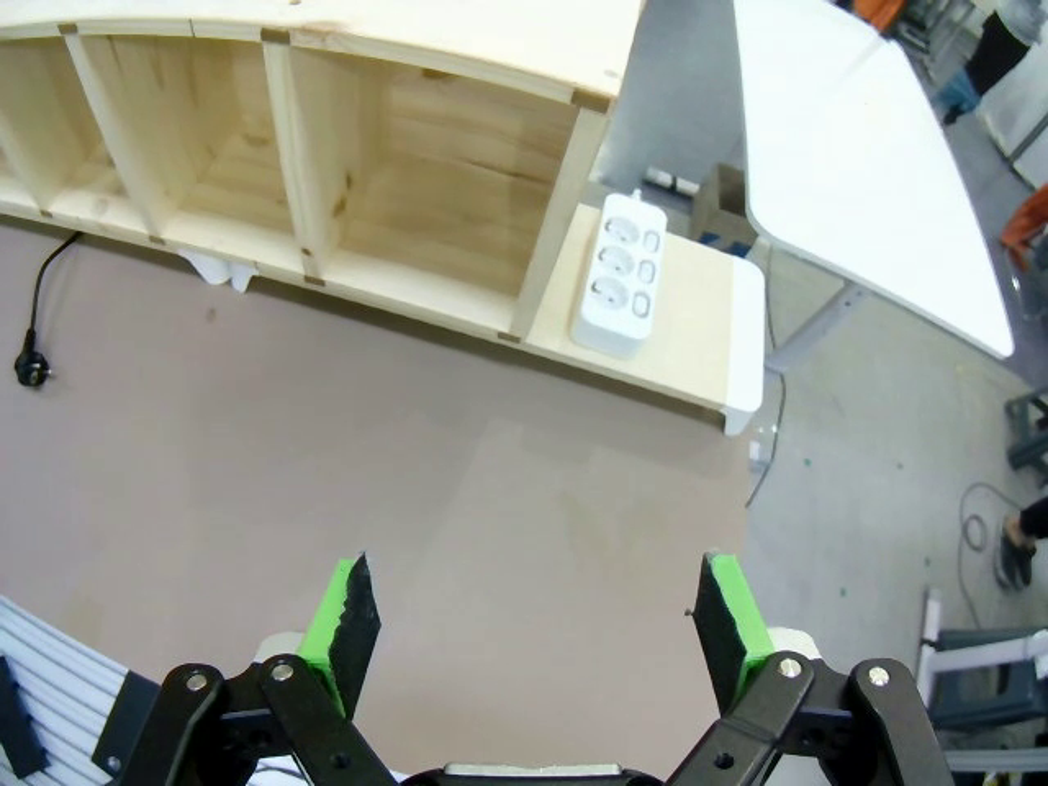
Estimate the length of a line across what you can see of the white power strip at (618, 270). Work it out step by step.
True size ~ 6.9 cm
Edge pixels: (590, 263), (658, 281)
Size in the image = sqrt((658 - 590)**2 + (281 - 263)**2) = 70 px
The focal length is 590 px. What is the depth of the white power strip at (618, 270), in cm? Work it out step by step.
Distance from the camera = focal length * true size / size in the image = 590 * 6.9 / 70 = 58.2 cm
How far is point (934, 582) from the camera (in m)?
1.594
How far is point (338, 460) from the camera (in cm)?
52.4
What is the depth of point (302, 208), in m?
0.435
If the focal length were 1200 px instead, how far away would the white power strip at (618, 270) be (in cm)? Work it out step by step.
Distance from the camera = focal length * true size / size in the image = 1200 * 6.9 / 70 = 118.3 cm
